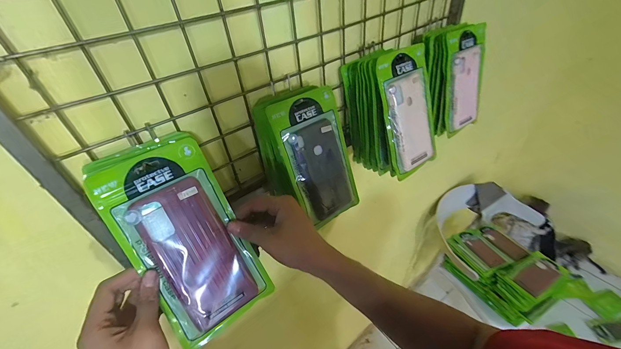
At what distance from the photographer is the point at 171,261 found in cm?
29.0

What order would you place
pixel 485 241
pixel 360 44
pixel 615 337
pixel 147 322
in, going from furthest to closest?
pixel 615 337 → pixel 485 241 → pixel 360 44 → pixel 147 322

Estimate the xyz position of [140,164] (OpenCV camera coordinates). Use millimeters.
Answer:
(-180, -11, 287)

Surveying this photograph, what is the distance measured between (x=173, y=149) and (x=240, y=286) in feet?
0.572

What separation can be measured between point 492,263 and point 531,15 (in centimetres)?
93.6

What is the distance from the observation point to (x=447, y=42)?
0.501 m

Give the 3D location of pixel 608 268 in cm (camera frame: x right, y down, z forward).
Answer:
(183.5, 57.8, 166.4)

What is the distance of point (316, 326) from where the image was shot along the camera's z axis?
116.1 cm

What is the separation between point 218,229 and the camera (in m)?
0.314

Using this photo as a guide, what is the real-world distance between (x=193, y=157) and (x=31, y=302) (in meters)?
0.306

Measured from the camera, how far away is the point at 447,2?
0.573 m

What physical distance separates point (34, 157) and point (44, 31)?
0.122 m

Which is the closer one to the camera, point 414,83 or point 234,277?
point 234,277

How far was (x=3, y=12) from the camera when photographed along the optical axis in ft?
0.765

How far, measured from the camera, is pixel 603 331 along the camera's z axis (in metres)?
1.347

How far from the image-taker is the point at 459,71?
20.89 inches

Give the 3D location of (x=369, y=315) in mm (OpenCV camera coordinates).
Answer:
(78, 186, 357)

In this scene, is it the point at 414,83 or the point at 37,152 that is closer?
the point at 37,152

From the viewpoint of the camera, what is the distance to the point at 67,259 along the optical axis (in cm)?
36.1

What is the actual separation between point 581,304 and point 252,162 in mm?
1952

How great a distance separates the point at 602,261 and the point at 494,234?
3.729 feet

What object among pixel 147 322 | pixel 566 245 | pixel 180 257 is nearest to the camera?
pixel 147 322

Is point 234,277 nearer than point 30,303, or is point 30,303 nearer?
point 234,277
